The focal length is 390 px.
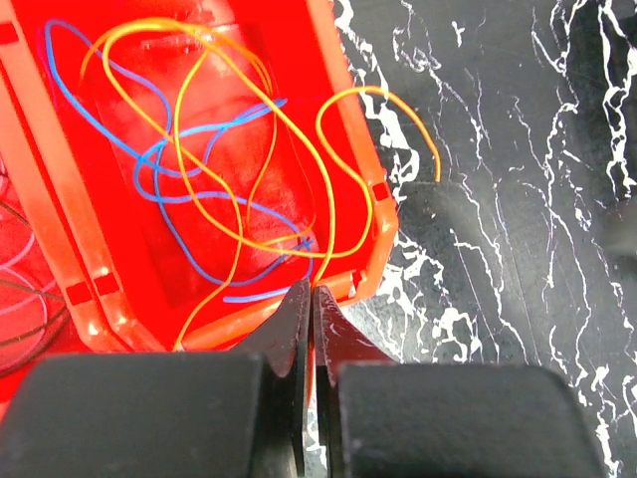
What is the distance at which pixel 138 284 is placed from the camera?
163 millimetres

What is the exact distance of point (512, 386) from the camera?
0.108ft

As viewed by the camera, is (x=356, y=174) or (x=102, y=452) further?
(x=356, y=174)

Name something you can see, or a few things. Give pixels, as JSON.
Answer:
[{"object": "blue cable", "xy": [250, 296]}, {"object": "yellow cable", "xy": [368, 89]}]

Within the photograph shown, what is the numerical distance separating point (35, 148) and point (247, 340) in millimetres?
105

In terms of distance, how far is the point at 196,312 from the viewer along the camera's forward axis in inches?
7.62

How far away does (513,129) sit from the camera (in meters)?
0.276

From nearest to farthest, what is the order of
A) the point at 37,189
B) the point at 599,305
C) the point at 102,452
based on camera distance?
the point at 102,452, the point at 37,189, the point at 599,305

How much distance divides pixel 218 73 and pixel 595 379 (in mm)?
359

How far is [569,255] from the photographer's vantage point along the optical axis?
29.6 centimetres

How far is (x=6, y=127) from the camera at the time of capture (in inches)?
5.03

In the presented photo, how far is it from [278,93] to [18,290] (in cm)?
17.0

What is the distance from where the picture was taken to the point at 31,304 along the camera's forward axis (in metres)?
0.193

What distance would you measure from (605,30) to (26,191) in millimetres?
388

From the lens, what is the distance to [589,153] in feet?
0.974

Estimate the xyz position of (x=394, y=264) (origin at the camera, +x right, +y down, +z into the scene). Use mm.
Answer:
(49, 14, 256)

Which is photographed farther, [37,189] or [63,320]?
[63,320]

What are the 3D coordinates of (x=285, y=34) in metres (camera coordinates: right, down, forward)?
(-0.017, -0.099, 0.183)
